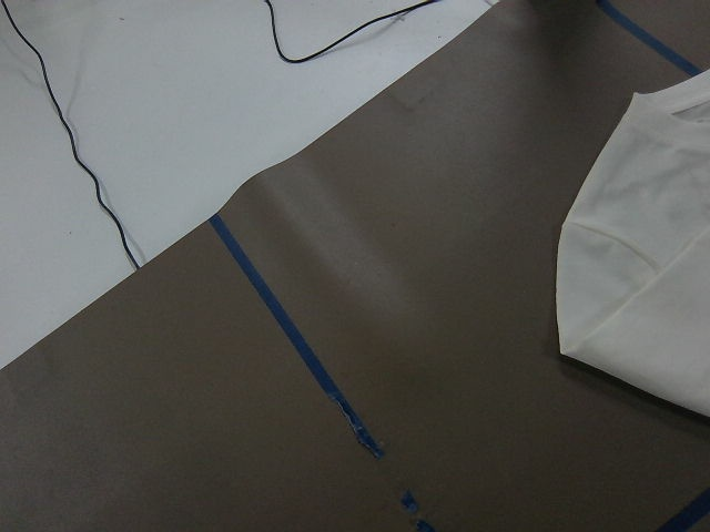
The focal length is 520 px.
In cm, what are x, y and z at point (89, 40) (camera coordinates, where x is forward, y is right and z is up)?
(74.0, -38.4, 33.0)

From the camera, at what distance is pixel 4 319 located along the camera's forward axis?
0.599 m

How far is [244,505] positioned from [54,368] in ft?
0.695

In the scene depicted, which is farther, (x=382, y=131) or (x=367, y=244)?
(x=382, y=131)

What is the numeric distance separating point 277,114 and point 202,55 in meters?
0.158

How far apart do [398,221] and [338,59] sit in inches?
12.05

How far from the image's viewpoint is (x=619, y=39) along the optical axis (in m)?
0.452

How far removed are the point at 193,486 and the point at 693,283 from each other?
1.306 feet

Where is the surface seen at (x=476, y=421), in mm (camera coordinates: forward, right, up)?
(368, 86, -109)

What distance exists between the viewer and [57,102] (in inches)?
27.94

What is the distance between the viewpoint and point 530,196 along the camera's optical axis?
418mm

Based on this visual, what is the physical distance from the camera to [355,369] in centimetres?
39.7

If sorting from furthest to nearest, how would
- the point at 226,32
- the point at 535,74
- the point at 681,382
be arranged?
the point at 226,32, the point at 535,74, the point at 681,382

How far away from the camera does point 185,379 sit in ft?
1.384

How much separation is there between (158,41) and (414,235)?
1.699ft

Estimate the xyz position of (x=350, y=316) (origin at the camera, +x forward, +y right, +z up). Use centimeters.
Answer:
(41.3, -0.5, -3.8)

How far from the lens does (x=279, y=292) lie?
0.432 metres

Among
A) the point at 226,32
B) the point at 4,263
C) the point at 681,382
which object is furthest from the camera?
the point at 226,32

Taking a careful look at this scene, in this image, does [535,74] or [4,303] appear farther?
[4,303]

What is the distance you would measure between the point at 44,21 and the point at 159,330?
0.619 meters

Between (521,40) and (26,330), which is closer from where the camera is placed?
(521,40)

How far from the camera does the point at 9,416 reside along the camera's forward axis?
1.449ft

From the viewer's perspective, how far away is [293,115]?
620 millimetres
